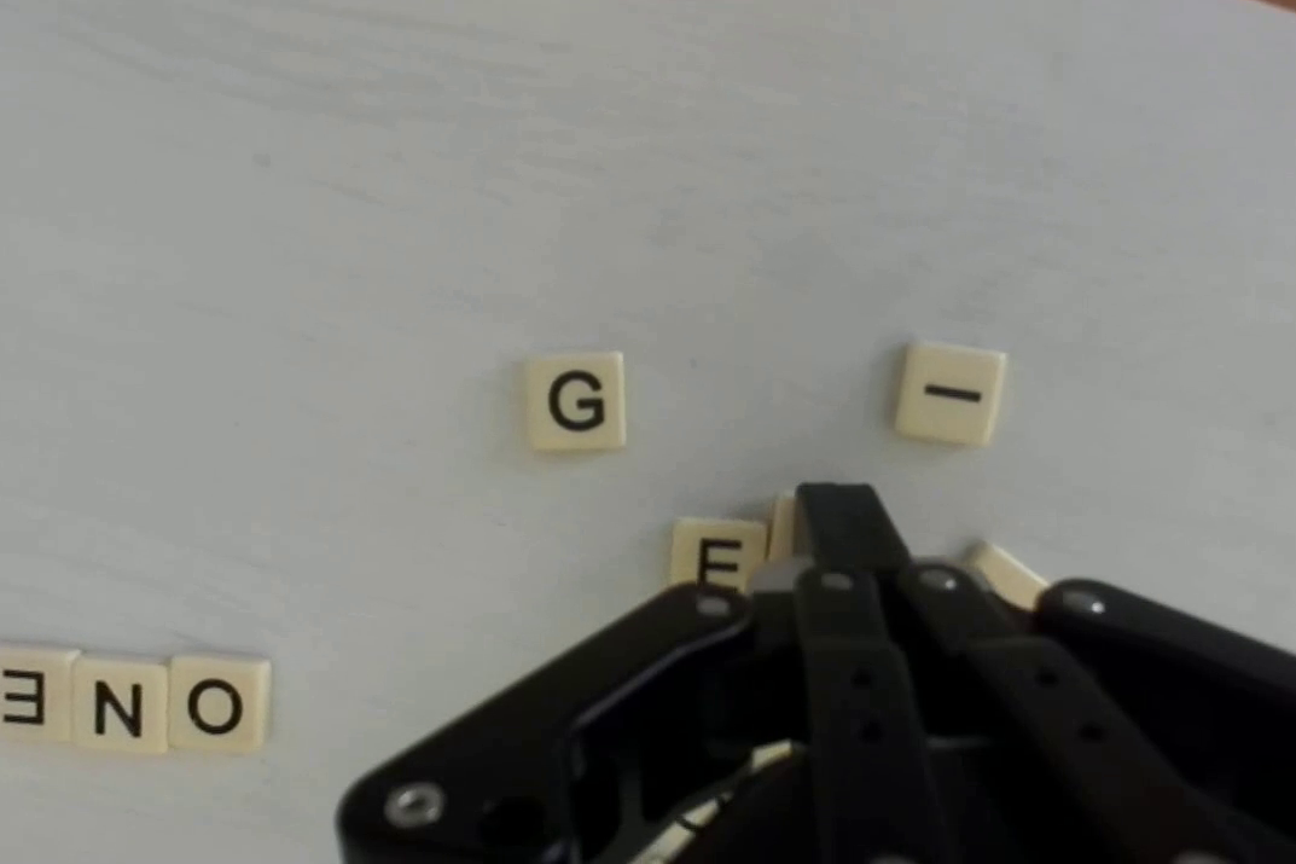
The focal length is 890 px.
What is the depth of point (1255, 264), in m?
0.172
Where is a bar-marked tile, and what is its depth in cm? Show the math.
Pixel: (24, 672)
Edge pixels: (22, 740), (29, 647)
Apparent size = √((29 − 22)² + (740 − 647)²) = 93 px
Real size ≈ 2.0 cm
Distance from the camera = focal length × real size / apparent size = 890 × 2.0 / 93 = 19.1 cm
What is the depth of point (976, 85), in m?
0.166
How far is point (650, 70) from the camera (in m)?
0.165
